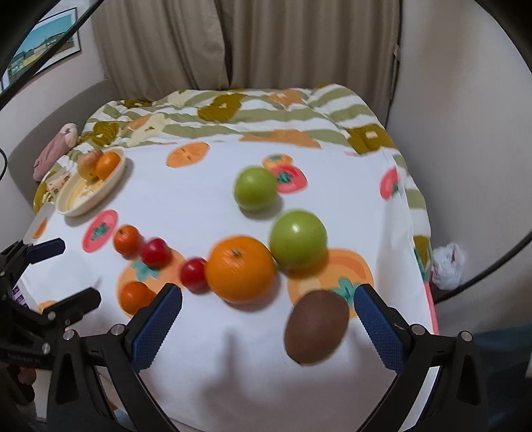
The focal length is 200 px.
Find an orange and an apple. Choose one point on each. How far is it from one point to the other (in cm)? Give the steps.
Orange: at (241, 267), depth ≈ 15.5 cm
Apple: at (298, 236), depth ≈ 17.1 cm
Gap across the image ≈ 5.2 cm
Depth gap = 17.1 − 15.5 = 1.6 cm
Straight-line distance = √(gap across the image² + depth gap²) = √(5.2² + 1.6²) = 5.4 cm
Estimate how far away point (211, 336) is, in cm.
16.4
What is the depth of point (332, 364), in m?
0.143
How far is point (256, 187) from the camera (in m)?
0.217
